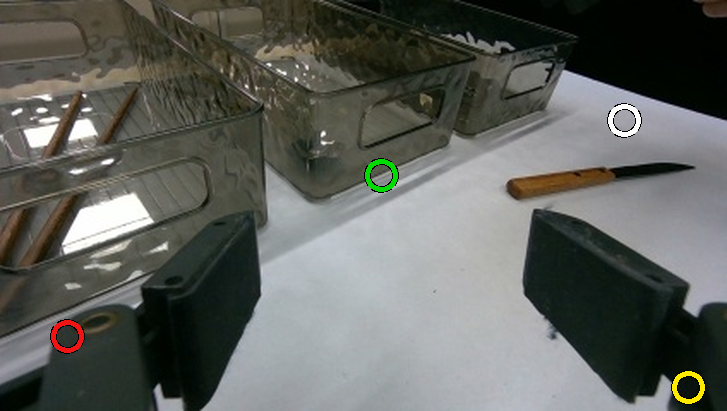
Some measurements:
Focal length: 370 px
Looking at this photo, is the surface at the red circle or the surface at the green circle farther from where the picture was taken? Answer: surface at the green circle
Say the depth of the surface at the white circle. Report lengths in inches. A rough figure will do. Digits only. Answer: 17
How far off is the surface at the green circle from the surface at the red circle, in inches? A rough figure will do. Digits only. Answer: 9
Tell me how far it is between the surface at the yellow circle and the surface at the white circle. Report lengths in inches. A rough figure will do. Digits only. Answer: 18
